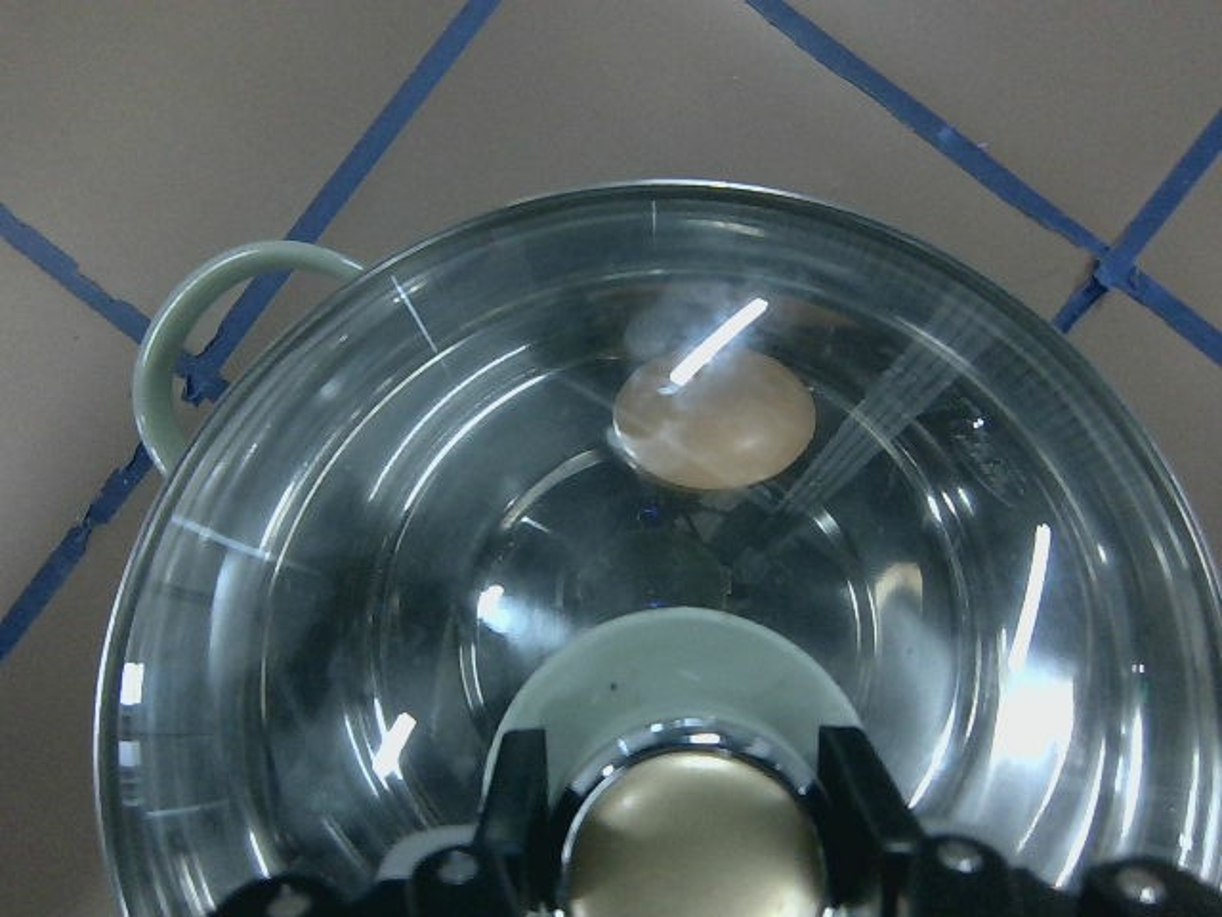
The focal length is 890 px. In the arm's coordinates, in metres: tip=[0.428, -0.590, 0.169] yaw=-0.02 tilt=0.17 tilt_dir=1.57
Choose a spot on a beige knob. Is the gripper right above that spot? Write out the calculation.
Beige knob: pixel (688, 841)
Spot straight below the gripper: (680, 778)
Offset right in the picture ≈ -0.001 m
Offset up in the picture ≈ -0.001 m
Picture right, in the arm's axes = (cos(yaw), sin(yaw)) = (cos(-0.02), sin(-0.02)) = (1.000, -0.020)
Picture up, in the arm's axes = (-sin(yaw), cos(yaw)) = (0.020, 1.000)
Move = offset right · picture right + offset up · picture up = -0.001 · (1.000, -0.020) + (-0.001) · (0.020, 1.000) = (-0.001, -0.001) m
Target = tip + move = (0.428, -0.590) + (-0.001, -0.001) = (0.427, -0.591) m
Distance to move = √((-0.001)² + (-0.001)²) = 0.001 m
Lined up (within 0.02 m)? 0.001 < 0.02, so yes
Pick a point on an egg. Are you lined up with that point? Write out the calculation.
Egg: pixel (711, 417)
Spot straight below the gripper: (680, 778)
Offset right in the picture ≈ 0.016 m
Offset up in the picture ≈ 0.076 m
Picture right, in the arm's axes = (cos(yaw), sin(yaw)) = (cos(-0.02), sin(-0.02)) = (1.000, -0.020)
Picture up, in the arm's axes = (-sin(yaw), cos(yaw)) = (0.020, 1.000)
Move = offset right · picture right + offset up · picture up = 0.016 · (1.000, -0.020) + 0.076 · (0.020, 1.000) = (0.018, 0.076) m
Target = tip + move = (0.428, -0.590) + (0.018, 0.076) = (0.446, -0.514) m
Distance to move = √(0.018² + 0.076²) = 0.078 m
Lined up (within 0.02 m)? 0.078 ≥ 0.02, so no
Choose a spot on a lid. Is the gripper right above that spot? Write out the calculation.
Lid: pixel (344, 575)
Spot straight below the gripper: (680, 778)
Offset right in the picture ≈ -0.085 m
Offset up in the picture ≈ 0.032 m
Picture right, in the arm's axes = (cos(yaw), sin(yaw)) = (cos(-0.02), sin(-0.02)) = (1.000, -0.020)
Picture up, in the arm's axes = (-sin(yaw), cos(yaw)) = (0.020, 1.000)
Move = offset right · picture right + offset up · picture up = -0.085 · (1.000, -0.020) + 0.032 · (0.020, 1.000) = (-0.084, 0.034) m
Target = tip + move = (0.428, -0.590) + (-0.084, 0.034) = (0.344, -0.556) m
Distance to move = √((-0.084)² + 0.034²) = 0.091 m
Lined up (within 0.02 m)? 0.091 ≥ 0.02, so no
